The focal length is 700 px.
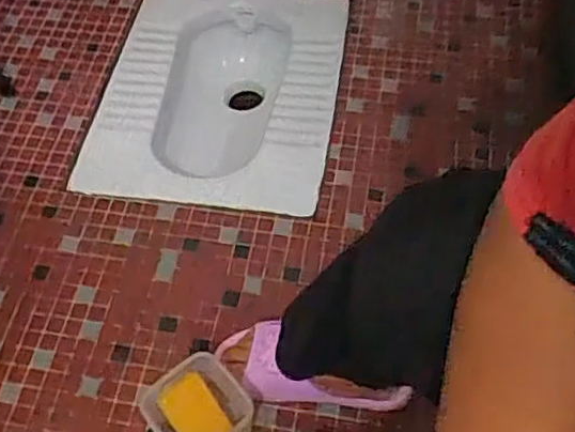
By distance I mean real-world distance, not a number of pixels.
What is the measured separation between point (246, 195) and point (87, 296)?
281 millimetres

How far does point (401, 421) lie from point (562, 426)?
49.8 cm

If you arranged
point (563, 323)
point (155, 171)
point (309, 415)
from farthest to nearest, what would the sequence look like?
point (155, 171), point (309, 415), point (563, 323)

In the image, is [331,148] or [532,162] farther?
[331,148]

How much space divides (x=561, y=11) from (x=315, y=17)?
402 mm

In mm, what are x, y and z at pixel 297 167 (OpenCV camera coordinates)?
(15, -74, 1068)

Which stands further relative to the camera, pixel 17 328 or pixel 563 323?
pixel 17 328

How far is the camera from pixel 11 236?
3.322 ft

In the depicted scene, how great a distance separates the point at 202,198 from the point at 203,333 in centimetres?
23.3

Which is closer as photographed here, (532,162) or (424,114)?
(532,162)

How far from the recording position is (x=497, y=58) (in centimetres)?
114.2

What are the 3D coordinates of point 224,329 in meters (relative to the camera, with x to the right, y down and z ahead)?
(-0.081, 0.147, 0.904)

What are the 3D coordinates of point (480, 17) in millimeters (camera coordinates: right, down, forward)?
(324, -333, 1195)

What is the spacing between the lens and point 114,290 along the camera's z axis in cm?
95.8

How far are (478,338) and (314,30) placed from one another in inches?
37.34

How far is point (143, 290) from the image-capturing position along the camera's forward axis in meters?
0.95

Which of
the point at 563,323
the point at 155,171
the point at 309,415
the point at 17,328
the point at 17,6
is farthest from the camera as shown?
the point at 17,6

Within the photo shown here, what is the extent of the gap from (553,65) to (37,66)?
2.726 ft

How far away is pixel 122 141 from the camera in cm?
110.6

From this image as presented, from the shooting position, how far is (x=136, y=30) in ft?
4.00

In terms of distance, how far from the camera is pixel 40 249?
994 millimetres

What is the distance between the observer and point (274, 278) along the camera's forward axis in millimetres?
950

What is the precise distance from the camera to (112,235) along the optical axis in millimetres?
1003
